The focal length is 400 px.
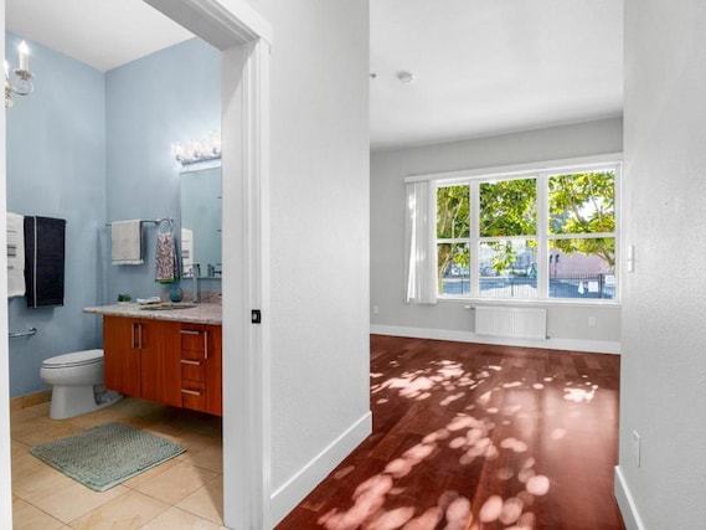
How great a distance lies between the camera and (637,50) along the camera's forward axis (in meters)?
1.60

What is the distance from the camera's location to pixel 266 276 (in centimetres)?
161

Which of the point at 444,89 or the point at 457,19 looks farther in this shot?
the point at 444,89

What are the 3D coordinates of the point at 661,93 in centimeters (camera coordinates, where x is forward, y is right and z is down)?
(127, 97, -54)

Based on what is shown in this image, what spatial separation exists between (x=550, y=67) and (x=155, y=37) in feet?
11.0

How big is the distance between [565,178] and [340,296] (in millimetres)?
4236

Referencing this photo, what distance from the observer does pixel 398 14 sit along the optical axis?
2829 mm

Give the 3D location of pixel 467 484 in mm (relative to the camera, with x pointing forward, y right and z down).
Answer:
(2001, 570, 1098)

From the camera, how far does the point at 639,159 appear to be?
157 centimetres

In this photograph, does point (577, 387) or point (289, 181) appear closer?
point (289, 181)

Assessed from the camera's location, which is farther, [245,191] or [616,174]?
[616,174]

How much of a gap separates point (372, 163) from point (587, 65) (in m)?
3.28

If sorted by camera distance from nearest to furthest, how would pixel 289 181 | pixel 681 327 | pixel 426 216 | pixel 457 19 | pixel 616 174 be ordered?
pixel 681 327
pixel 289 181
pixel 457 19
pixel 616 174
pixel 426 216

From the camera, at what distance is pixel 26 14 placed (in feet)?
9.18

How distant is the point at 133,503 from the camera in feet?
6.07

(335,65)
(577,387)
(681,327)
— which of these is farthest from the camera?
(577,387)

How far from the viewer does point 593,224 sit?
5020 millimetres

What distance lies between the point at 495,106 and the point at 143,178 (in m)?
3.71

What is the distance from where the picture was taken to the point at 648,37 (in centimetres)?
143

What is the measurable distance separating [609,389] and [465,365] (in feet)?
4.30

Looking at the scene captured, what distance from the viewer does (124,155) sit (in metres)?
3.53

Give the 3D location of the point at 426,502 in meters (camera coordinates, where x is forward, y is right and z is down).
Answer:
(1.85, 0.34, 1.10)

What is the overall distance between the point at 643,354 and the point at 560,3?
96.8 inches
